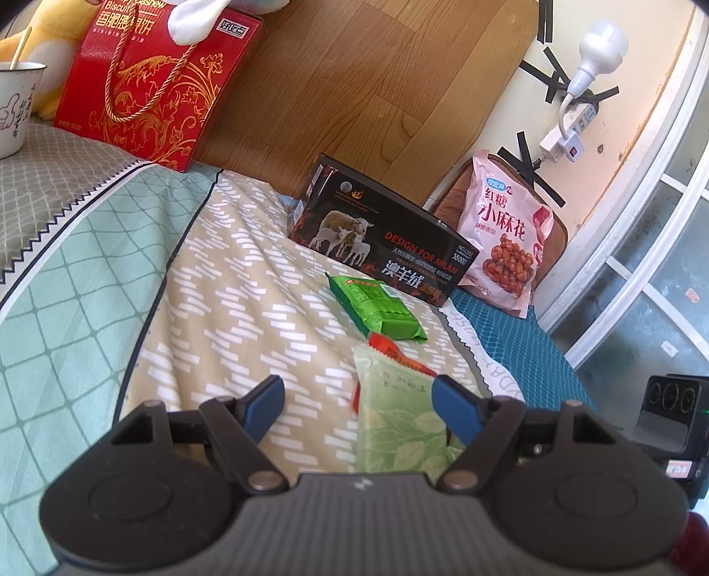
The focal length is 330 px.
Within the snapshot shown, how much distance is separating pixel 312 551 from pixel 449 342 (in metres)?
0.293

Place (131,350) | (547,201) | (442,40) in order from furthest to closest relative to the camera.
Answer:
1. (547,201)
2. (442,40)
3. (131,350)

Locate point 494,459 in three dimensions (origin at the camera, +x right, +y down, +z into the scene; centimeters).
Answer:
(3.0, 3.5, 6.5)

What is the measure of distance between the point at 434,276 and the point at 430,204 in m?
0.232

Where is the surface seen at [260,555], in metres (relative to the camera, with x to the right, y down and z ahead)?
(-0.016, 0.040, 0.039)

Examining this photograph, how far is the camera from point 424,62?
37.1cm

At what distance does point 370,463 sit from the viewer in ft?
0.434

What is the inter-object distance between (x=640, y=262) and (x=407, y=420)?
0.744m

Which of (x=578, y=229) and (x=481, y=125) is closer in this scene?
(x=481, y=125)

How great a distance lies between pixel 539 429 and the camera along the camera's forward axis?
0.274 feet

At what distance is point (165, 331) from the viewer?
13.3 centimetres

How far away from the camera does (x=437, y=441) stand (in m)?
0.159

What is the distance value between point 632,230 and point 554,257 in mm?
226

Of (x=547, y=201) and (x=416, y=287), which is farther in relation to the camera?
(x=547, y=201)

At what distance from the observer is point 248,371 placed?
157 millimetres

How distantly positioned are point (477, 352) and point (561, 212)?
1.642ft

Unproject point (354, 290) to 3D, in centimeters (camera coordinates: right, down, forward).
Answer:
(-0.7, -1.1, 25.4)

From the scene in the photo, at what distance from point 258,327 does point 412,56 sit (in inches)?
16.69

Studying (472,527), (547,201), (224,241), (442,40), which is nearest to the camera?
(472,527)

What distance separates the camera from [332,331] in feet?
0.746

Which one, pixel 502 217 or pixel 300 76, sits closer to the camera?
pixel 300 76

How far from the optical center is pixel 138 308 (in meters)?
0.131

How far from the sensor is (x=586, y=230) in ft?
2.106
